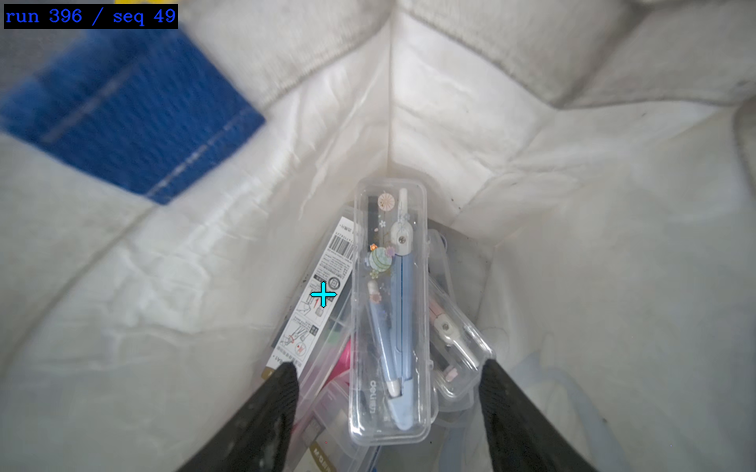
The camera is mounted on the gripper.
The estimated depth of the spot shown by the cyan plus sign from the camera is 17.4 centimetres.
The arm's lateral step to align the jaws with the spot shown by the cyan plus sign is 4.0 centimetres to the left.
